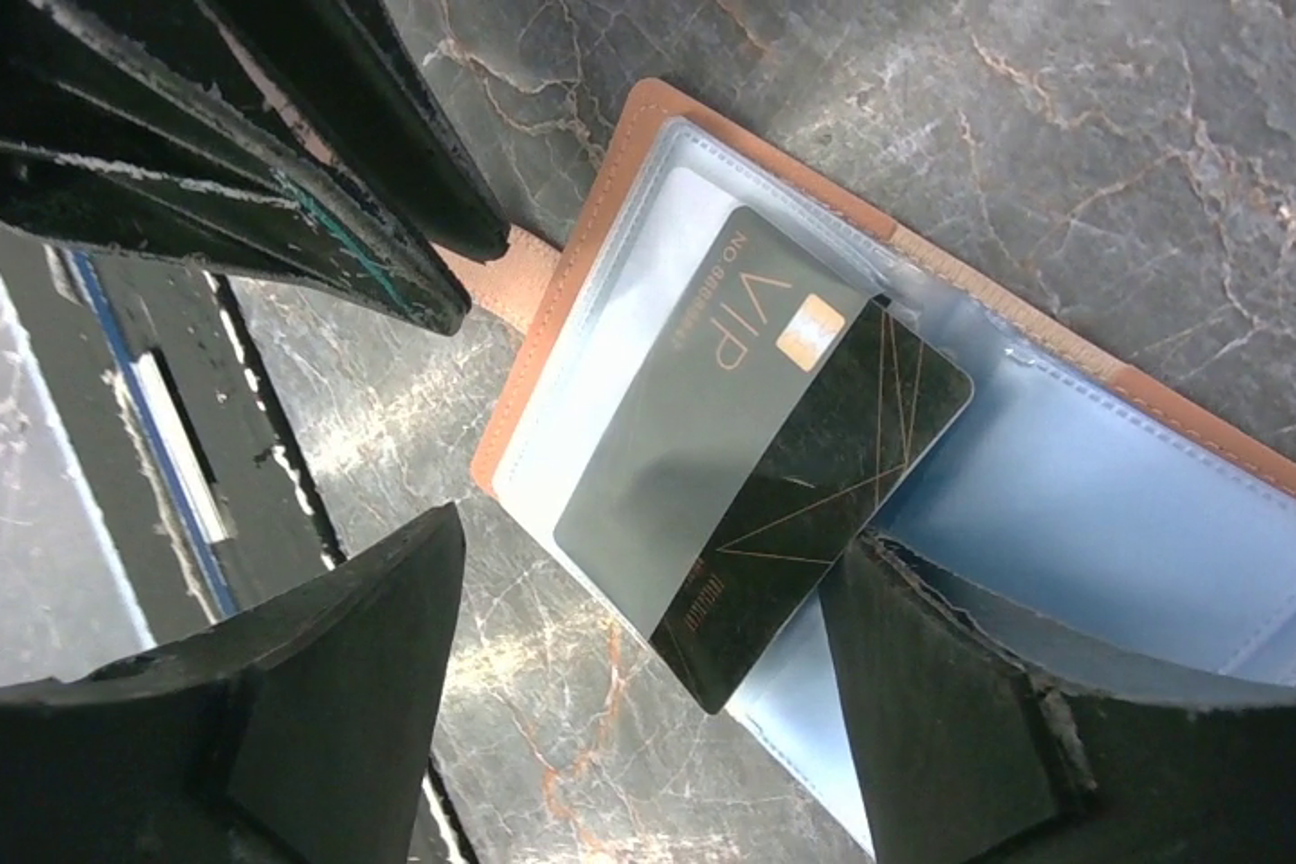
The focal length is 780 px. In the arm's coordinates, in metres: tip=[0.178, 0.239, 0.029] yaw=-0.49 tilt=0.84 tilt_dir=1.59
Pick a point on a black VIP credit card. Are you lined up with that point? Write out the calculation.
Black VIP credit card: at (791, 400)
Where the gripper would land, going straight down: (654, 513)
Offset right in the picture ≈ 0.028 m
Offset up in the picture ≈ 0.024 m
Picture right, in the arm's axes = (cos(yaw), sin(yaw)) = (cos(-0.49), sin(-0.49)) = (0.882, -0.471)
Picture up, in the arm's axes = (-sin(yaw), cos(yaw)) = (0.471, 0.882)
Move = offset right · picture right + offset up · picture up = 0.028 · (0.882, -0.471) + 0.024 · (0.471, 0.882) = (0.036, 0.008) m
Target = tip + move = (0.178, 0.239) + (0.036, 0.008) = (0.214, 0.247) m
Distance to move = √(0.036² + 0.008²) = 0.037 m
Lined up (within 0.02 m)? 0.037 ≥ 0.02, so no
